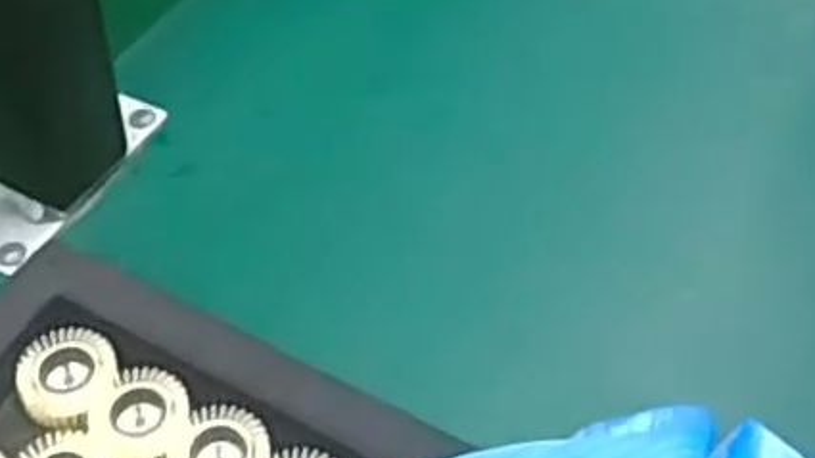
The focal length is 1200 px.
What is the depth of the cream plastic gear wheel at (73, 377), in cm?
39.1
